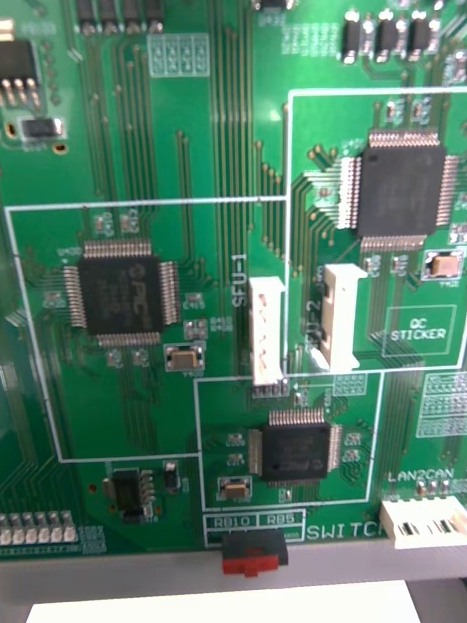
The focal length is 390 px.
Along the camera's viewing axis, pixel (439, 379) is 6 cm out.
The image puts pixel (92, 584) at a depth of 7 cm.
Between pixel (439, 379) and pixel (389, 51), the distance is 4 cm.
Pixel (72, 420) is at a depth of 5 cm.
